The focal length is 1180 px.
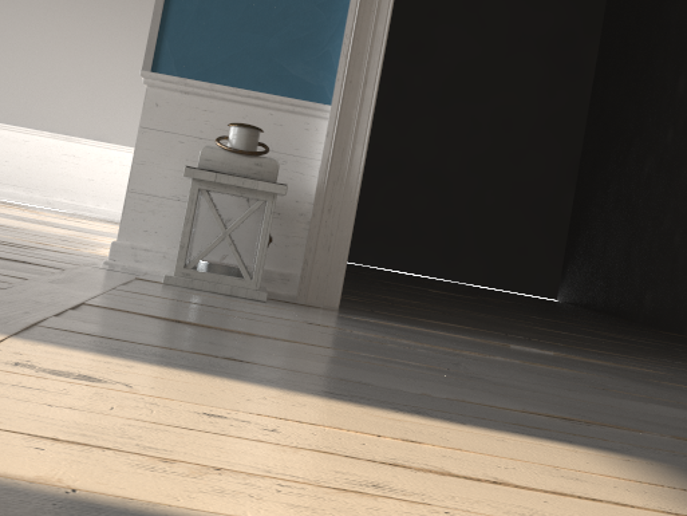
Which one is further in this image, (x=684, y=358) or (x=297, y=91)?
(x=684, y=358)

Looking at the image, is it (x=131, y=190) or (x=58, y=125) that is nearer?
(x=131, y=190)

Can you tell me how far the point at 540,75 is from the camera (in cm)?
969

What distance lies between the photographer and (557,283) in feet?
32.0

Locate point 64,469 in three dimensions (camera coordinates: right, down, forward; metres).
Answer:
(-0.22, 0.17, 0.95)

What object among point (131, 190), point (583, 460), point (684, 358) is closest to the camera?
point (583, 460)

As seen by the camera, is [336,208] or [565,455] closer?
[565,455]

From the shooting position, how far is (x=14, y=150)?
9.42m

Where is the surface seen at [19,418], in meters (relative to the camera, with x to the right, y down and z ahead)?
(-0.30, 0.15, 1.11)

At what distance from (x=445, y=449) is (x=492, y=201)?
27.6 feet

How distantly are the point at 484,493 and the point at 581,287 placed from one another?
26.4 feet

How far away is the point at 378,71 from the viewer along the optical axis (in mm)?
3569

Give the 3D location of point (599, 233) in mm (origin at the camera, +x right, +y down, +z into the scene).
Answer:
(1894, -183, 8820)

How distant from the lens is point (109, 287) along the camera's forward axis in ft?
9.09

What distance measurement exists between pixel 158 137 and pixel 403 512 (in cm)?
266

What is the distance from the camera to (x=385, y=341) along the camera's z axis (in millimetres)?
2724

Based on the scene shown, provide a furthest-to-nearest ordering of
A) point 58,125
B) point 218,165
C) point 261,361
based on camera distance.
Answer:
point 58,125 > point 218,165 > point 261,361

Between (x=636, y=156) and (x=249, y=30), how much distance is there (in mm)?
5187

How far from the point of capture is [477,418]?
5.59 ft

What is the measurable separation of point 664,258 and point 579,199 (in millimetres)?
2270

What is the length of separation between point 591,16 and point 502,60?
832mm

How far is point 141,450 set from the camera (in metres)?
1.07

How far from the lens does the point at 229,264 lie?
328 cm
